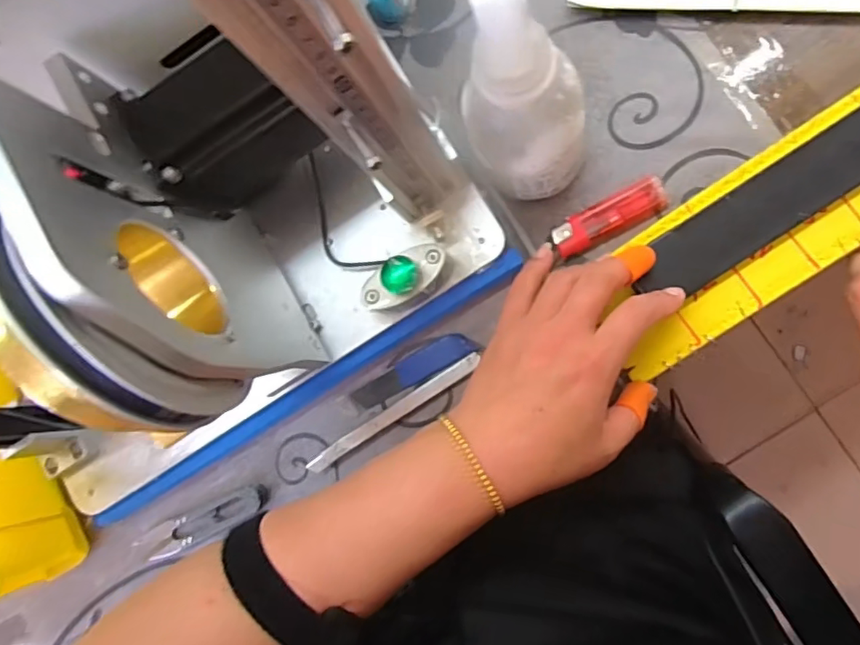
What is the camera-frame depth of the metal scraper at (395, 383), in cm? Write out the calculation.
Opposite edges: (306, 463), (481, 347)
Real size parallel to the image plane: about 14.4 cm
Size in the image = sqrt((481 - 306)^2 + (463 - 347)^2) = 210 px
Focal length: about 570 px
Depth = focal length * real size / size in the image = 570 * 14.4 / 210 = 39.1 cm
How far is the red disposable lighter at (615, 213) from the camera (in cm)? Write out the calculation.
Opposite edges: (552, 247), (664, 188)
Real size parallel to the image plane: about 8.3 cm
Size in the image = sqrt((664 - 552)^2 + (247 - 188)^2) = 127 px
Depth = focal length * real size / size in the image = 570 * 8.3 / 127 = 37.3 cm
